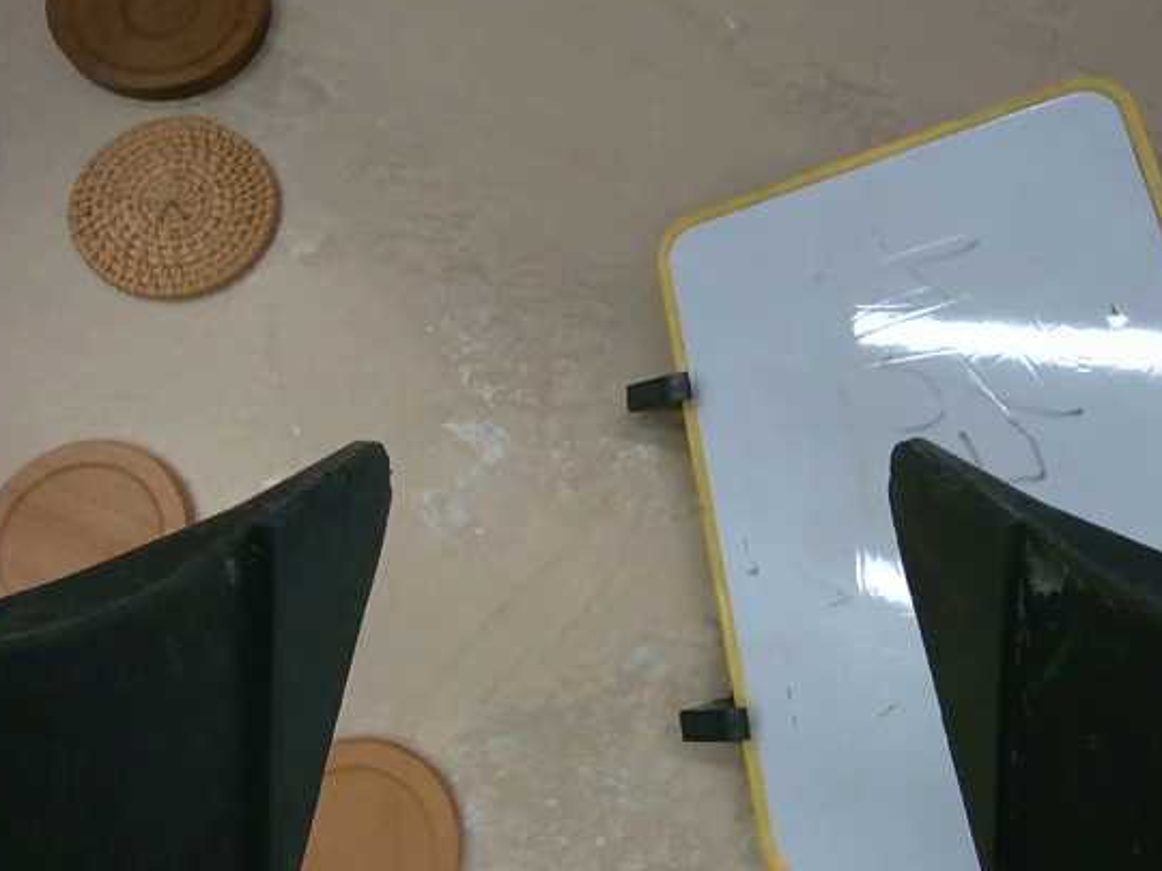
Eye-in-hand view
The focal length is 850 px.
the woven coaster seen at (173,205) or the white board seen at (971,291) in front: white board
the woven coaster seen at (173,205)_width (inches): 4.0
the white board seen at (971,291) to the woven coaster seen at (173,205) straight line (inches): 15.0
